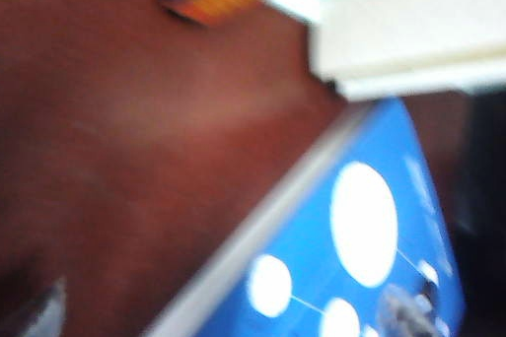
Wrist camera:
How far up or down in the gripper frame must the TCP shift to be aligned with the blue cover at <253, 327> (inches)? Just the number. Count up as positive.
-2.6
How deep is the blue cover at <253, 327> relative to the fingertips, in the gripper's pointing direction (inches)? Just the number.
1.8
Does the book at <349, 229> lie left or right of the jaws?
right
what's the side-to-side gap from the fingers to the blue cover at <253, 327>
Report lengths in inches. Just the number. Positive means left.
-0.2
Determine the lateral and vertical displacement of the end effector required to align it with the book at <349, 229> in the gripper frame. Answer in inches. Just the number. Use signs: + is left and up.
-2.0, -2.9
